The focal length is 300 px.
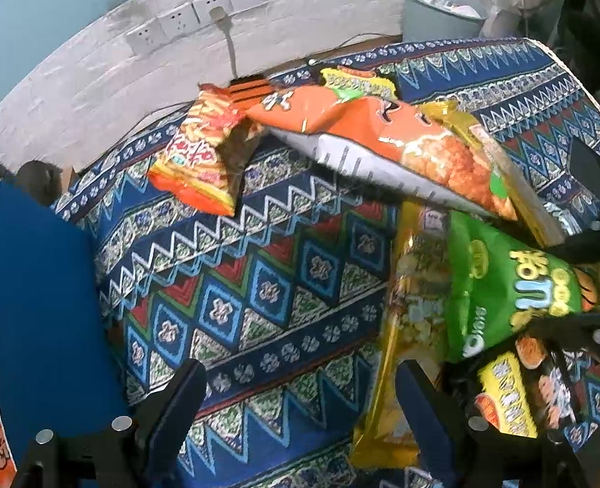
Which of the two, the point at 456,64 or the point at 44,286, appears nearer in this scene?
the point at 44,286

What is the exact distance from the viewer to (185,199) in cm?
19.7

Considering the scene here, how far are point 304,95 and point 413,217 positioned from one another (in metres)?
0.10

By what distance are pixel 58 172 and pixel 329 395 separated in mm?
943

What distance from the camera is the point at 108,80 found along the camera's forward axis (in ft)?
1.83

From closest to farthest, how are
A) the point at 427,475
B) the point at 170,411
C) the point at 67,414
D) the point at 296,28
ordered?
1. the point at 170,411
2. the point at 67,414
3. the point at 427,475
4. the point at 296,28

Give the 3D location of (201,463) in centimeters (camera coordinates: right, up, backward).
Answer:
(-6.1, -13.1, -13.8)

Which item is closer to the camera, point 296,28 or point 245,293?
point 245,293

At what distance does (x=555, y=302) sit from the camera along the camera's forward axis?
0.10m

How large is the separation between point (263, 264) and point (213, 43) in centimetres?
72.1

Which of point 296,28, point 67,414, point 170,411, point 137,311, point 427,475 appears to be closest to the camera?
point 170,411

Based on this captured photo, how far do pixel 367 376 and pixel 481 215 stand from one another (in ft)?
0.38

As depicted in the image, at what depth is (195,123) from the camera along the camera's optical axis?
18.3cm

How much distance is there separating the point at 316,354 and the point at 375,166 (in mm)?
113

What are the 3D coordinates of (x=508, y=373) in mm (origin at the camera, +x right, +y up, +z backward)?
(119, -68, -126)

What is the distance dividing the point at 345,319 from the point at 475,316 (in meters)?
0.08

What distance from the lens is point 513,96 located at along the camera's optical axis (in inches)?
9.84

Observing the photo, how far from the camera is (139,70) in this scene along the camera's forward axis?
58.6 cm

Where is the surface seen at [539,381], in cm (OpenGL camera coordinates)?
(14.5, -7.6, -12.1)

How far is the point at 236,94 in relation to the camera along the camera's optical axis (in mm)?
187

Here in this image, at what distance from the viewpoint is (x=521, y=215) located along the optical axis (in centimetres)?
17.2

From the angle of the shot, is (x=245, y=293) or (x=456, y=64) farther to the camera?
(x=456, y=64)

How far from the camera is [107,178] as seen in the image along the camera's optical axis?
23.3cm
